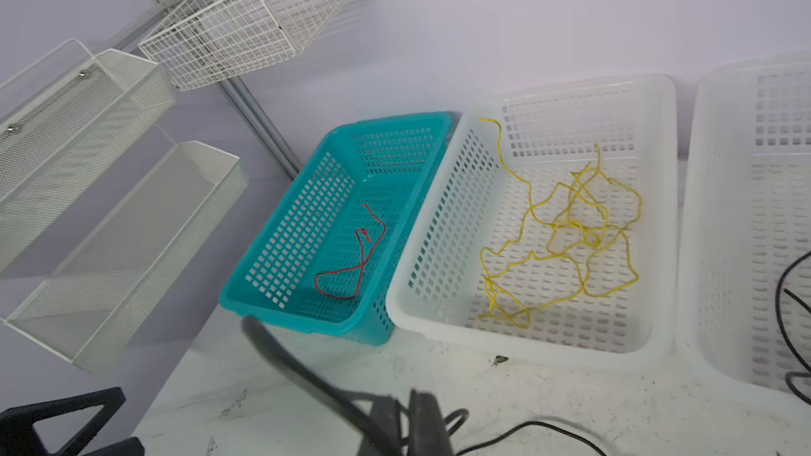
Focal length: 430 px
**Question:** What is the depth of the teal basket at pixel (375, 161) relative to the white basket at pixel (611, 333), as seen from the camera: closer or farther?
**Answer:** farther

**Question:** To reach the white basket at pixel (611, 333) in this image, which way should the teal basket at pixel (375, 161) go vertically?
**Answer:** down

**Question:** Which horizontal direction does the white basket at pixel (611, 333) take toward the teal basket at pixel (375, 161) in this image, right or left?
**Answer:** left

**Question:** Is the white basket at pixel (611, 333) narrow enough for gripper fingers that max out at 65 centimeters? True or false?
**Answer:** true

